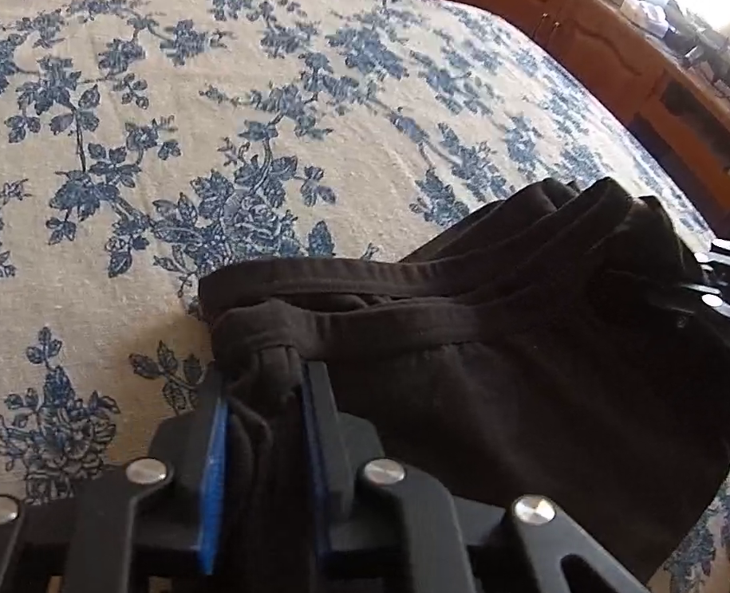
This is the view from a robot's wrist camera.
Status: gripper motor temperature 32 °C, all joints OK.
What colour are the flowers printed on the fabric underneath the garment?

Blue

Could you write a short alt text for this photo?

A robotic gripper reaches around the edge of a dark garment lying on a floral cloth.

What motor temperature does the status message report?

32 °C

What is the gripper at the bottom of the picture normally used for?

Grasping and holding objects

Let me know the depth of pixel 26,114. [inches] Digits only.

6.3

